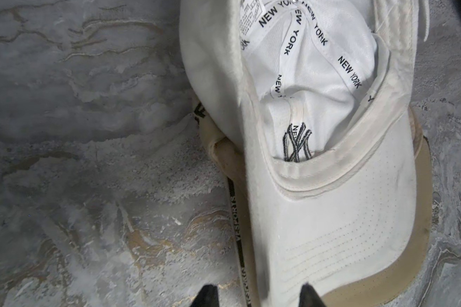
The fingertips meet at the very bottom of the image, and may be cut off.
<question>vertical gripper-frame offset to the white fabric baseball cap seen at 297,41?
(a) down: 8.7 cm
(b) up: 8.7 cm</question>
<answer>b</answer>
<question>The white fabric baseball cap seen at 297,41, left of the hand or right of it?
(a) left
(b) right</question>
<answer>b</answer>
